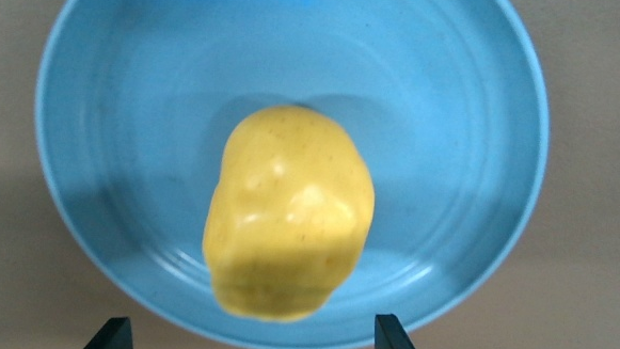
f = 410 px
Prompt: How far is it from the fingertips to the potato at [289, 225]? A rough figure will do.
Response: Something like 0.05 m.

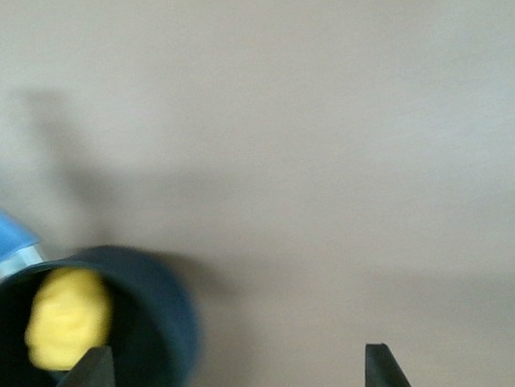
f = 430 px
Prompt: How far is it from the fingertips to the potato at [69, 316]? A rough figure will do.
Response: Something like 0.21 m.

